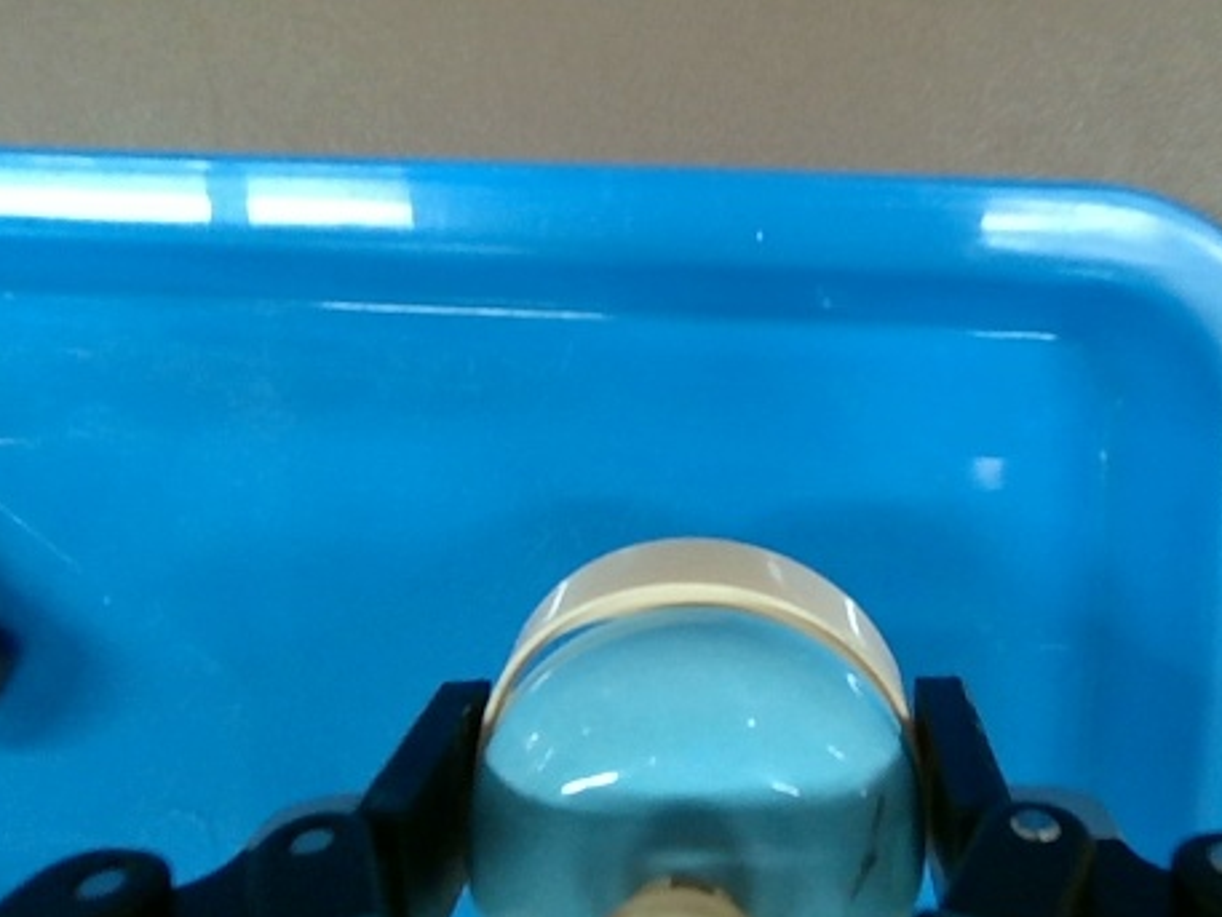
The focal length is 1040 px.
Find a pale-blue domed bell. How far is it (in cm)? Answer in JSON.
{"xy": [696, 755], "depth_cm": 11.6}
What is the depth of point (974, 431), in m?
0.183
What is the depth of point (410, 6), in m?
0.185
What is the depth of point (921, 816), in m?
0.128
